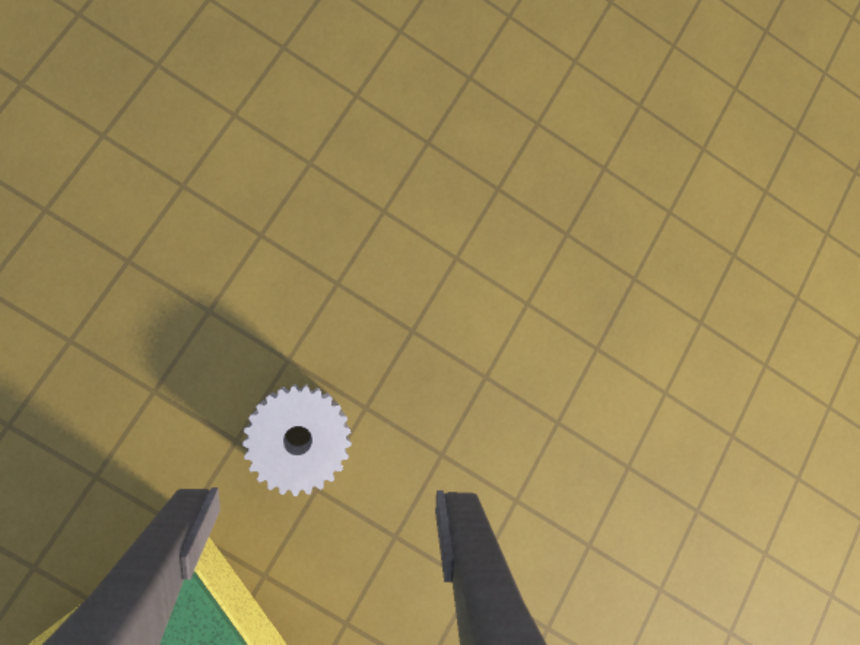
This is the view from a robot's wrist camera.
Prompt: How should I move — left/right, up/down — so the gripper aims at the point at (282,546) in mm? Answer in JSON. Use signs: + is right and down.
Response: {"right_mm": -27, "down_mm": 80}

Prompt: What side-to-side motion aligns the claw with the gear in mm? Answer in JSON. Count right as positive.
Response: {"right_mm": -19}

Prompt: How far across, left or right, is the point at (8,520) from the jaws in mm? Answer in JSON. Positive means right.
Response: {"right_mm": -122}

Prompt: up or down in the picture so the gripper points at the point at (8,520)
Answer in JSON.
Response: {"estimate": "down"}

